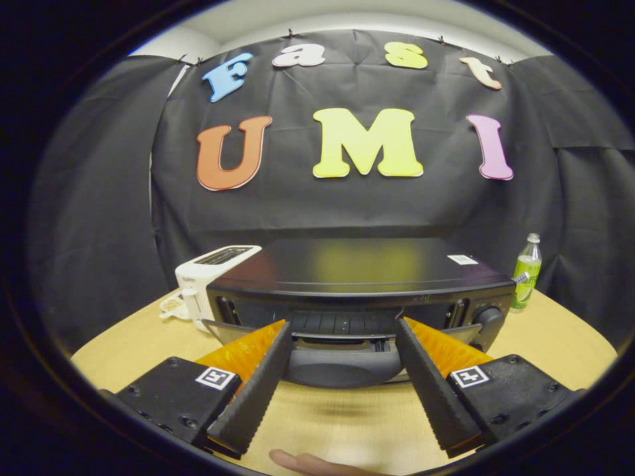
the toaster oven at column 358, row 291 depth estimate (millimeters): 173
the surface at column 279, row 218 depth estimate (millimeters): 650
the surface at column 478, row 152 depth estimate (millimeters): 516
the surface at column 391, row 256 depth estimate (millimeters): 260
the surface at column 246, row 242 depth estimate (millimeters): 674
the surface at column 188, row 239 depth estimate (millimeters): 738
